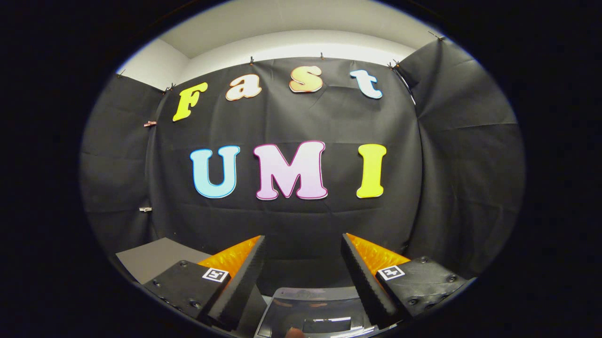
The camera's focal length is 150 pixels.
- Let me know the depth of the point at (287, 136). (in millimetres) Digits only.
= 696
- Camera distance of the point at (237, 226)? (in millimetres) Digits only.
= 703
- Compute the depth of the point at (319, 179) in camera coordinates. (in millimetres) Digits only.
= 685
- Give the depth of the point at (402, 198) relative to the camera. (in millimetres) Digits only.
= 661
